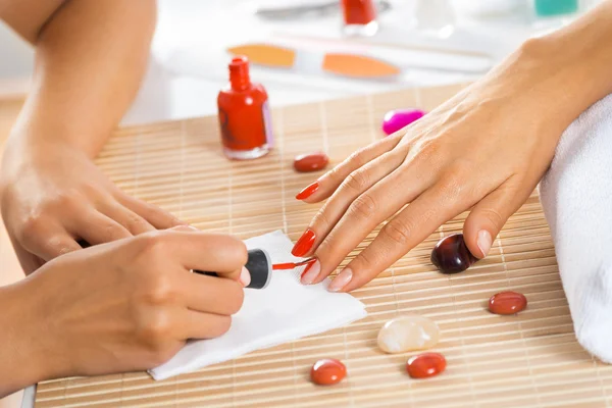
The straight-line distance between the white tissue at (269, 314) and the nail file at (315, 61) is 11.7 in.
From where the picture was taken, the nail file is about 36.4 in away.
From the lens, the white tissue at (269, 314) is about 26.4 in away.
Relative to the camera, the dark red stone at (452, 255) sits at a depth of 26.8 in.
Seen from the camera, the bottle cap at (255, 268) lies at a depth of 26.8 in.
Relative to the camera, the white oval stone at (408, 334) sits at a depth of 25.0 in.
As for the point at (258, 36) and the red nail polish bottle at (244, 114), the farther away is the point at (258, 36).
